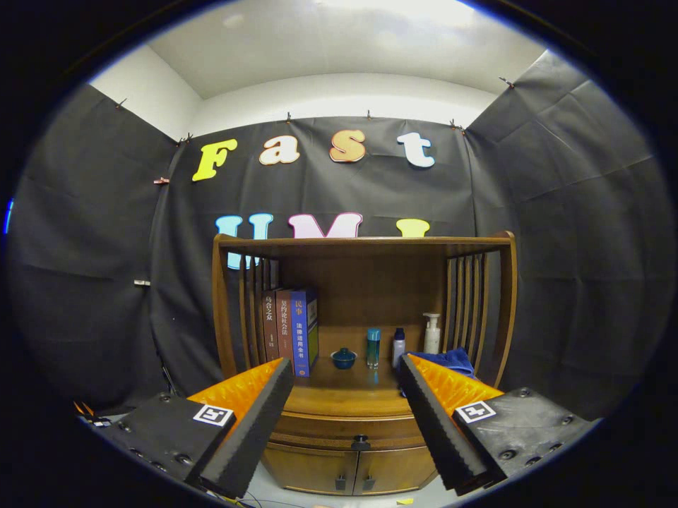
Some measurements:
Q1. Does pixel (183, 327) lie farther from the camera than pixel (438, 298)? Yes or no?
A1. Yes

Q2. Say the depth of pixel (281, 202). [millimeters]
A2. 1099 millimeters

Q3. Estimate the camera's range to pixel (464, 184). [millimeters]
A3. 1052 millimeters

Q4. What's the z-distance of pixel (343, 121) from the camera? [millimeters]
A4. 1171 millimeters

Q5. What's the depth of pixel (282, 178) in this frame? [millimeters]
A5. 1126 millimeters

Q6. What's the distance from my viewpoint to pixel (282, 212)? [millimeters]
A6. 1088 millimeters

